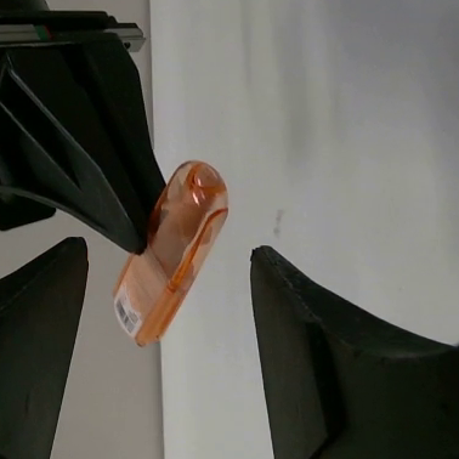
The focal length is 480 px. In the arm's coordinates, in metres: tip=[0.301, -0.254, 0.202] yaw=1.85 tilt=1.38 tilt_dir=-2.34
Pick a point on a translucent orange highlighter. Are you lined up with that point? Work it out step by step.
Translucent orange highlighter: pixel (174, 253)
Spot straight below the gripper: (173, 255)
Offset right in the image ≈ 0.001 m
Offset up in the image ≈ 0.001 m
Image right, in the arm's axes = (cos(yaw), sin(yaw)) = (cos(1.85), sin(1.85)) = (-0.276, 0.961)
Image up, in the arm's axes = (-sin(yaw), cos(yaw)) = (-0.961, -0.276)
Move = offset right · image right + offset up · image up = 0.001 · (-0.276, 0.961) + 0.001 · (-0.961, -0.276) = (-0.001, 0.001) m
Goal = tip + move = (0.301, -0.254) + (-0.001, 0.001) = (0.300, -0.253) m
Length of the move = √((-0.001)² + 0.001²) = 0.001 m
Lined up (within 0.02 m)? 0.001 < 0.02, so yes
